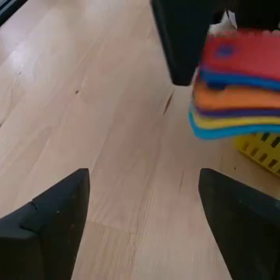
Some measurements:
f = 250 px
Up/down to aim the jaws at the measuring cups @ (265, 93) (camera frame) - up
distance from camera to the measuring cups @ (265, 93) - 12.6 centimetres
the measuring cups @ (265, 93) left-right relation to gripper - right
